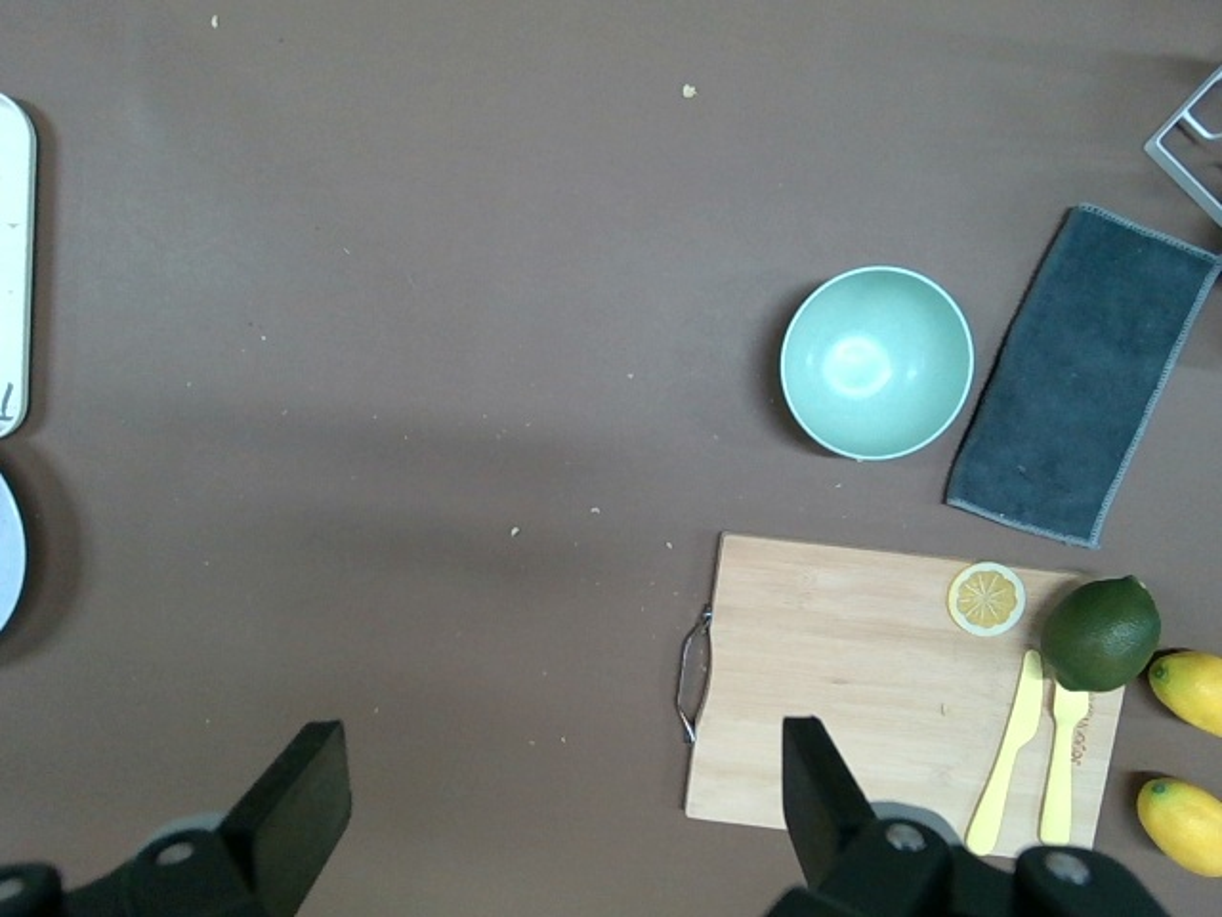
- Does the lemon slice at pixel x=986, y=600 span more than 30mm in width?
- yes
- In which direction, left or right, would the lemon slice at pixel x=986, y=600 need to slide to be horizontally centred in this wrist-camera image?
- left
- what sideways direction should the wooden cutting board at pixel x=837, y=635 move in to be centred in the image horizontally?
- left
